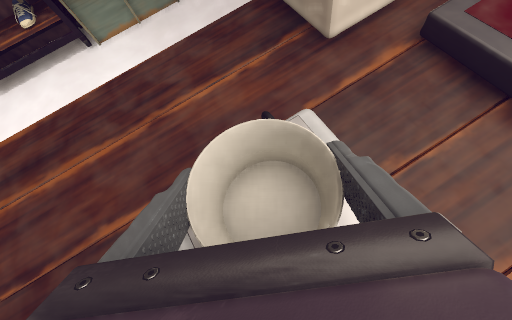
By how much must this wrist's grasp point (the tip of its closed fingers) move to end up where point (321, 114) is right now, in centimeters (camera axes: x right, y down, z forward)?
(8.8, -7.1, 17.3)

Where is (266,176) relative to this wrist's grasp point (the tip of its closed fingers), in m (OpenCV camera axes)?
(0.004, 0.006, 0.021)

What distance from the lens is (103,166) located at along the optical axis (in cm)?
38.6

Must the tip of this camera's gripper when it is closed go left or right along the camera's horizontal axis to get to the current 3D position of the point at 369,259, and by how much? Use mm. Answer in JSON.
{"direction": "right", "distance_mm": 22}

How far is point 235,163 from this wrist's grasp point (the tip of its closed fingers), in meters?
0.026

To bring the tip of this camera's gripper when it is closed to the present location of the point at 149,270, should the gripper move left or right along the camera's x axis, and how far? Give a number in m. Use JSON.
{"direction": "left", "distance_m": 0.035}

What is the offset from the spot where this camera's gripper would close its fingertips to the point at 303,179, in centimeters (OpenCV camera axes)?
(3.3, 0.8, 1.5)

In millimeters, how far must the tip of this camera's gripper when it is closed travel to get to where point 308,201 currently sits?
43

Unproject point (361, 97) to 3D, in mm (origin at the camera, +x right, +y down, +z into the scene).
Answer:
(149, -88, 359)

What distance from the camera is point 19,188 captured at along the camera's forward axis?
39.6cm

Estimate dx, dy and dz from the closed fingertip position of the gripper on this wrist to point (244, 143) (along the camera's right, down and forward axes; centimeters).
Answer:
(-1.3, -2.0, 0.3)

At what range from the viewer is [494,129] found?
309 mm

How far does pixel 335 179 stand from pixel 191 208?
90 mm

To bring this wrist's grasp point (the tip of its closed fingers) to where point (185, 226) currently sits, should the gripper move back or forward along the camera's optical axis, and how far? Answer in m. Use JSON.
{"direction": "back", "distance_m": 0.036}

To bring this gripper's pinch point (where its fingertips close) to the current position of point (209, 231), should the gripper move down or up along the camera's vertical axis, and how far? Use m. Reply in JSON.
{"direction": "down", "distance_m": 0.039}

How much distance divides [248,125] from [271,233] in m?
0.081

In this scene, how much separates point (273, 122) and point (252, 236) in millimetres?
85

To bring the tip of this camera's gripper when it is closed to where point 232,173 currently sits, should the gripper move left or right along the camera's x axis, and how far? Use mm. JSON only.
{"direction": "left", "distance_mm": 24}

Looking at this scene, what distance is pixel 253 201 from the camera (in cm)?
20.0

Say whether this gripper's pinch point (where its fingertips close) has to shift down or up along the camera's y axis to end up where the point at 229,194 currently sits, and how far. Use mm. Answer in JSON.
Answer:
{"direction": "down", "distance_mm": 21}
